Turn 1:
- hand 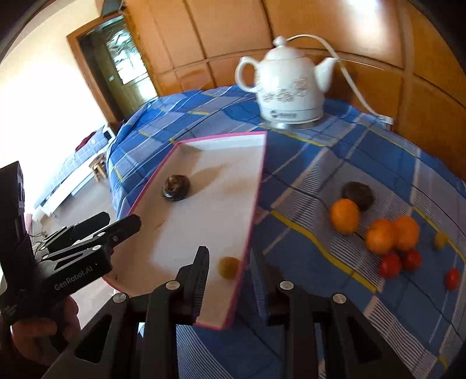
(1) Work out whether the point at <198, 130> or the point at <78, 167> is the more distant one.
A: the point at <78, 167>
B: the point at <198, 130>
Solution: A
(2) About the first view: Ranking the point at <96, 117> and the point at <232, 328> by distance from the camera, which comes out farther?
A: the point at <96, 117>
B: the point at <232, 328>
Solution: A
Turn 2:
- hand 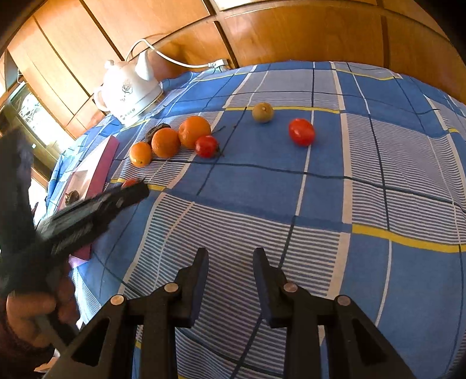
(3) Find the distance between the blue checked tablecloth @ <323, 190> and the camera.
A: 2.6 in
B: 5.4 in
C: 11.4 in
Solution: B
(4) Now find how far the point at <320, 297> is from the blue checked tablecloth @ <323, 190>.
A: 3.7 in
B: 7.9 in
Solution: A
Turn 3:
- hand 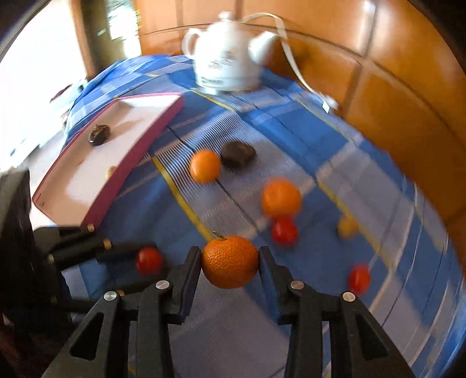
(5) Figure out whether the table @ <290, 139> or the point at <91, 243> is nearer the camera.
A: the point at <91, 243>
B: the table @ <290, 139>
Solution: A
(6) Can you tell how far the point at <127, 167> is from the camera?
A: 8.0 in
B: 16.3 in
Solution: A
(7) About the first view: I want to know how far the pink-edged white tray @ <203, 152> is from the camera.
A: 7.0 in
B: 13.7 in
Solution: B
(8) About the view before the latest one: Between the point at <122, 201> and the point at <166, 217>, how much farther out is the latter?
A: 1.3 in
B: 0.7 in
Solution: A
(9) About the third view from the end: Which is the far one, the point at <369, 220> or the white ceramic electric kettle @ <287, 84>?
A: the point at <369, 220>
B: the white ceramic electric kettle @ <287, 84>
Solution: B
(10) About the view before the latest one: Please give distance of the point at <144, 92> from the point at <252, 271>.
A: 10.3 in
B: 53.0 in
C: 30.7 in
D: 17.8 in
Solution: D
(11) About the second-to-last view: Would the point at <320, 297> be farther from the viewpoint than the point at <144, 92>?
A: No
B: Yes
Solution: A
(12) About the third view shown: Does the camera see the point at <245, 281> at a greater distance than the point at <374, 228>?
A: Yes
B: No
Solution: B
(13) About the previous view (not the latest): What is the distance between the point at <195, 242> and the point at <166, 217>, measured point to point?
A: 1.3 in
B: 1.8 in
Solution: B
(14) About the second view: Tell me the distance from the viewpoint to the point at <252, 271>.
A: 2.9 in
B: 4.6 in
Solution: B
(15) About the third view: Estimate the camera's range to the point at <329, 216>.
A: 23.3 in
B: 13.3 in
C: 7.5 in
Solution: C
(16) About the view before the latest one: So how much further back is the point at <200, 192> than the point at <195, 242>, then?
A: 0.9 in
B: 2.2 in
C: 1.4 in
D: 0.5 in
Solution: C
